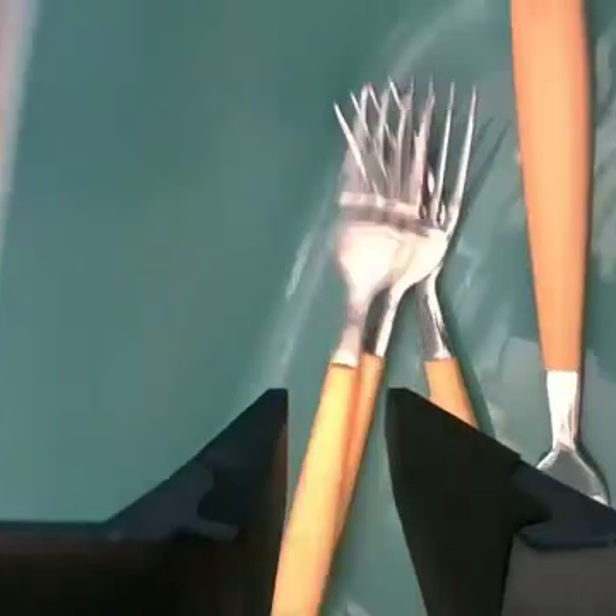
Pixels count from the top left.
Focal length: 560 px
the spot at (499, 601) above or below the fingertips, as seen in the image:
below
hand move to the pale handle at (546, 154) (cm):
right by 6.6, up by 4.4, forward by 7.1
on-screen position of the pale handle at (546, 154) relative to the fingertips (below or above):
above
